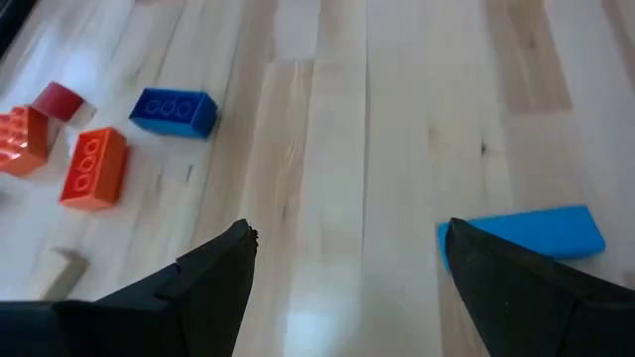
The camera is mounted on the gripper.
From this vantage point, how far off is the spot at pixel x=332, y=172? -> About 8.9 inches
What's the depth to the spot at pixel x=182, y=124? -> About 9.7 inches
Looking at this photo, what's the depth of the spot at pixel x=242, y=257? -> About 3.6 inches
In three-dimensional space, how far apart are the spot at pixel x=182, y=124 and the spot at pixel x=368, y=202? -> About 6.0 inches
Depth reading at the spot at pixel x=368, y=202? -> About 8.3 inches
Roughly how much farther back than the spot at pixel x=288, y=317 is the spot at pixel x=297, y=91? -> About 2.8 inches
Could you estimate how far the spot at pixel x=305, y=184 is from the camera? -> About 8.9 inches
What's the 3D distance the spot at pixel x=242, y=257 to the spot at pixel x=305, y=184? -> About 5.4 inches
